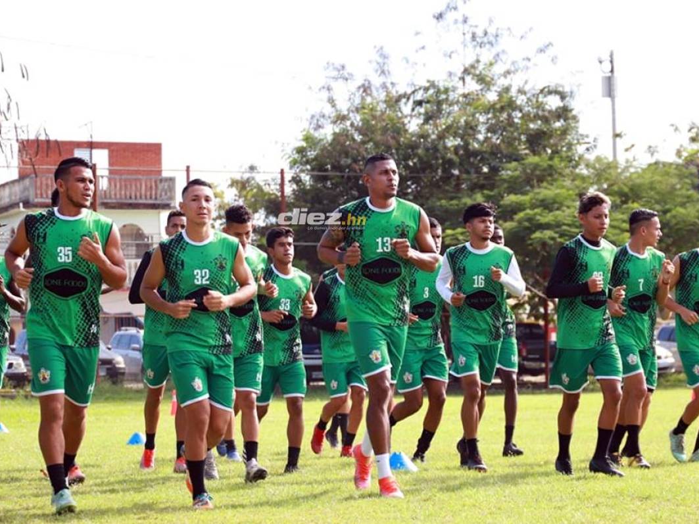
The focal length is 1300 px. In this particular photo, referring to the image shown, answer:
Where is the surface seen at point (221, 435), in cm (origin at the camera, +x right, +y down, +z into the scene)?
(-95, 128, 957)

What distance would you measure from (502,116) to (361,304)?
29.5 m

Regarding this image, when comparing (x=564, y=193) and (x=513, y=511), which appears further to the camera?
(x=564, y=193)

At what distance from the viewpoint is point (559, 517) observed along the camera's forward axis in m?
8.34

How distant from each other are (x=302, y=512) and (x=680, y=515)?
247 cm

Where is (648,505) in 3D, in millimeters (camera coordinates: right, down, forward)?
(2039, 1667, 8871)

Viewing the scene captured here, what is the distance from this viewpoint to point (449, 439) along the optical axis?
16758 millimetres

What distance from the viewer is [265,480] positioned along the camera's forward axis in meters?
11.1

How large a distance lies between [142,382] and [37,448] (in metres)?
19.2

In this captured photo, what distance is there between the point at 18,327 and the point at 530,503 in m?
42.3

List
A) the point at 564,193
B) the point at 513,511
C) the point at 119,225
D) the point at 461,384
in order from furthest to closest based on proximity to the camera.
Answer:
1. the point at 119,225
2. the point at 564,193
3. the point at 461,384
4. the point at 513,511

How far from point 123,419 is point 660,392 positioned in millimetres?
14742

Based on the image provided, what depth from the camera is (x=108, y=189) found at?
139 ft

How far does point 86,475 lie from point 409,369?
327 cm

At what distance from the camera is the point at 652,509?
8653mm

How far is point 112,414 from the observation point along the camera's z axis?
24802mm

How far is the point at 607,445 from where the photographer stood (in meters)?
11.2

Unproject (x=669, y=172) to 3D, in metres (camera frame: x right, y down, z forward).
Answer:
(8.79, -2.46, 35.74)

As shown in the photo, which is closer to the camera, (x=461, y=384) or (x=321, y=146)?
(x=461, y=384)

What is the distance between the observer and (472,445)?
39.3ft

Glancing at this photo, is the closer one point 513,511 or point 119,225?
point 513,511

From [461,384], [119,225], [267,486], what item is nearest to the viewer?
[267,486]

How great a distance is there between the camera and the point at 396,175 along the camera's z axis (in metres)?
9.78
